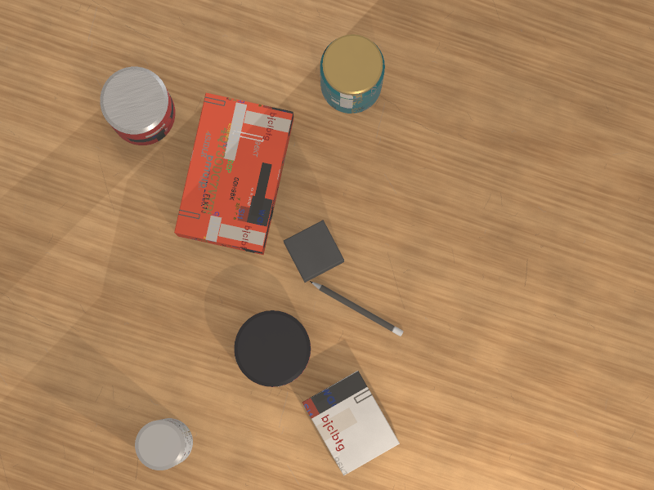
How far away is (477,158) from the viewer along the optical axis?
2282 millimetres

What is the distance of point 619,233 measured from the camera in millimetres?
2276

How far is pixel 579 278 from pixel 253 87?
16.82 inches

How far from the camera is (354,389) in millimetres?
2236

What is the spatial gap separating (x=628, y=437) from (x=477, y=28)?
493 millimetres

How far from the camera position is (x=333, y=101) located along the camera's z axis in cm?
223.2

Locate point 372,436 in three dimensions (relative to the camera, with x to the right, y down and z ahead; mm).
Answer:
(50, 212, 2233)

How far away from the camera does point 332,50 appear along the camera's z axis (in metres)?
2.15

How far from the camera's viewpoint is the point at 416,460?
225.8 centimetres

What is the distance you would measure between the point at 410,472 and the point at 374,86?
437 millimetres

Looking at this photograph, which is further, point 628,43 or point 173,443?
point 628,43

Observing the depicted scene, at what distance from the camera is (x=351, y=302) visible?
7.428 ft

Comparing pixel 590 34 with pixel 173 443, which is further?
pixel 590 34

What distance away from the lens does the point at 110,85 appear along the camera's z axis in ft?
7.14

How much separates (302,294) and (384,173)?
16.6cm

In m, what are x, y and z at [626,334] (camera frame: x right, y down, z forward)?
(0.337, 0.101, 2.268)
